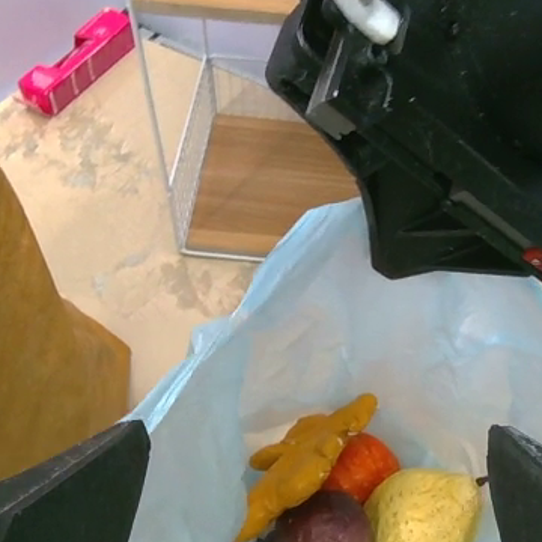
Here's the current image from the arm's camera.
> In the photo, does the bumpy yellow fruit appear to the left of the hand? True or false?
False
> Does the TCP fall short of the bumpy yellow fruit after 31mm along its heading? True or false?
True
